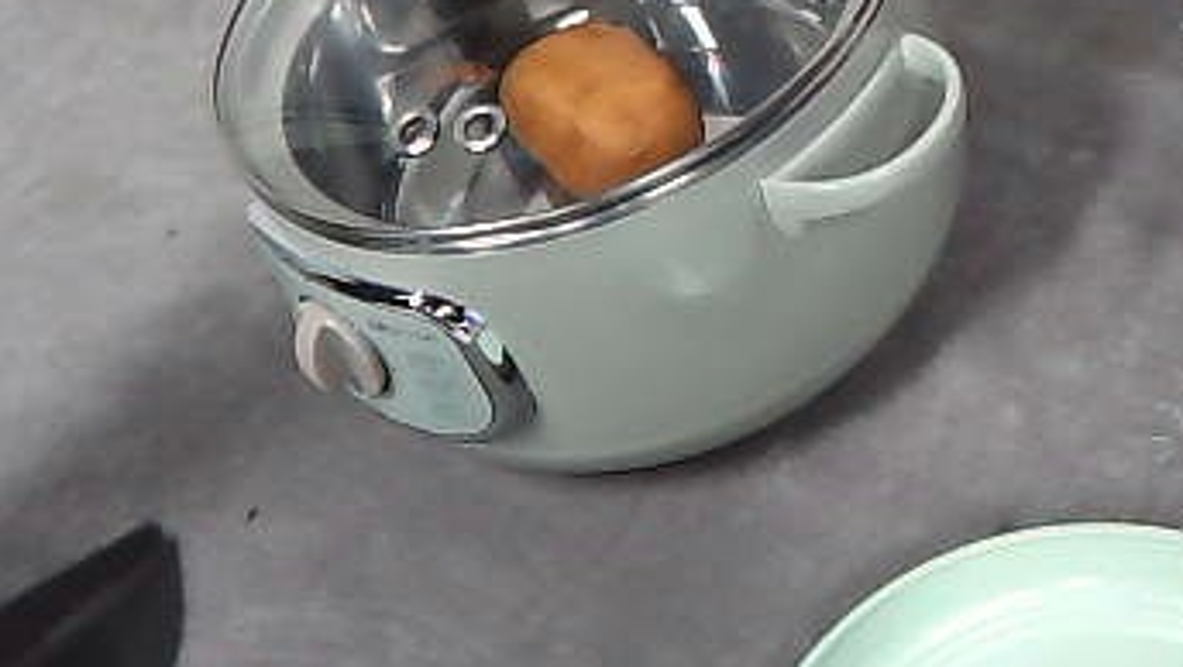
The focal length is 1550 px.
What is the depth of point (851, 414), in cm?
53.4
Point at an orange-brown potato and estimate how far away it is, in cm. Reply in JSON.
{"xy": [600, 101], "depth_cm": 53.1}
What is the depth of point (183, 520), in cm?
58.7
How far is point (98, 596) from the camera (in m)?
0.110
